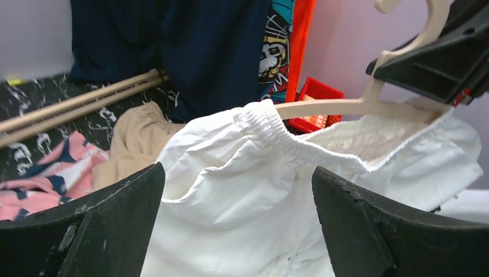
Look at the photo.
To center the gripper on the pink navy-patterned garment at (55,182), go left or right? left
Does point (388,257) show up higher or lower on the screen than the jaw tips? lower
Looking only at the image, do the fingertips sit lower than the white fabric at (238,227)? no
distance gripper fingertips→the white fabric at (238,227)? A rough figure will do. 20 cm
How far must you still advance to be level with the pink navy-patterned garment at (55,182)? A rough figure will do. 13 cm
